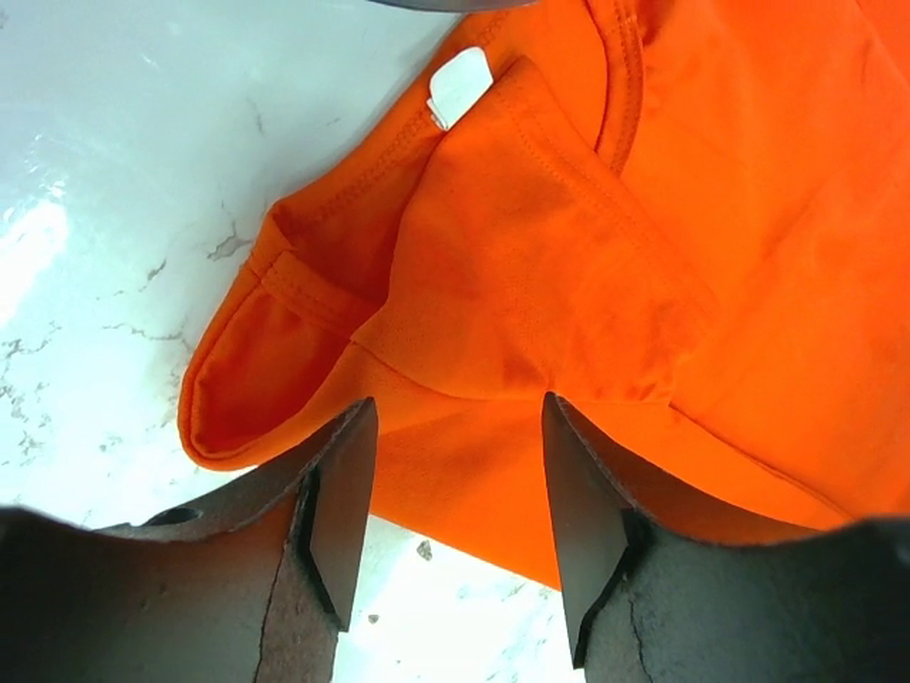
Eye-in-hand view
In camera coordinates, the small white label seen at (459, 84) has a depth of 19.0 centimetres.
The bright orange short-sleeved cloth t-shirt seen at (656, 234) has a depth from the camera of 24.8 centimetres.
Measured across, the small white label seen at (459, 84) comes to 1.6 centimetres.
